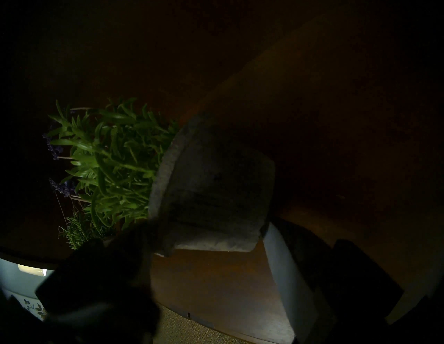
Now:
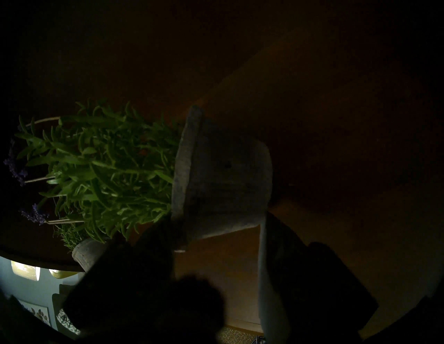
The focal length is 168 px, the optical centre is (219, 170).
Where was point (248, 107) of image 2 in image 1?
[278, 98]
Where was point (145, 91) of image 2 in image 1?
[153, 80]
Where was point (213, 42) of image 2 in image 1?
[234, 21]
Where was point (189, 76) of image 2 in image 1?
[204, 62]
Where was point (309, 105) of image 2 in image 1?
[358, 99]
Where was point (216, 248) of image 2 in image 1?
[241, 263]
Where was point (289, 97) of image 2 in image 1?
[330, 87]
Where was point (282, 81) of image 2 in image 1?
[320, 67]
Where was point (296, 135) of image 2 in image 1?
[344, 135]
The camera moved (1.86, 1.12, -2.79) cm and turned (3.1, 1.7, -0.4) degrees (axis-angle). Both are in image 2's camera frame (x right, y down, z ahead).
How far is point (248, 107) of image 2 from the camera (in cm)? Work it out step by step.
Match in image 1: (278, 98)
Lens distortion: small
With the camera's turn undone = (278, 98) rotated by (-3.1, -1.7, 0.4) degrees = (272, 110)
Parallax in x = 272 - 248 = 24 px
Pixels from centre = 272 - 219 = 53 px
Depth = (focal length · move right - pixels from centre · move ahead) / parallax = (168 · 1.86 - 53 · (-2.79)) / 24 = (312.48 - (-147.87)) / 24 = 460.35 / 24 = 19.2 cm
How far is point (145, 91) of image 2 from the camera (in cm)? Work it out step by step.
Match in image 1: (153, 80)
Lens distortion: too large to triangulate
Depth ≈ 24.3 cm
